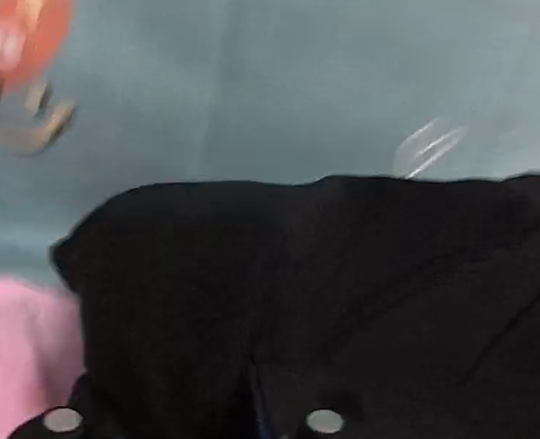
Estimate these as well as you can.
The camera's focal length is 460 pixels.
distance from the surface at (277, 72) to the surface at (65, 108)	5.2 in.
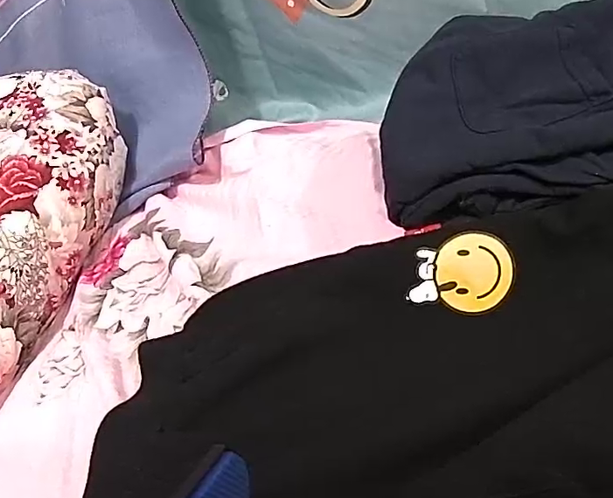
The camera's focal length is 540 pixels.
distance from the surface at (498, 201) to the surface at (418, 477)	6.4 in.
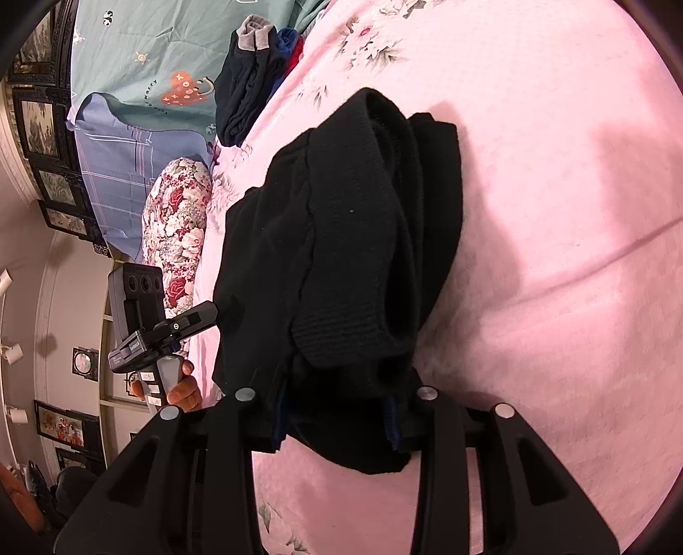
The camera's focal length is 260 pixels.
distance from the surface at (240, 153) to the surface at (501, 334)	21.2 in.
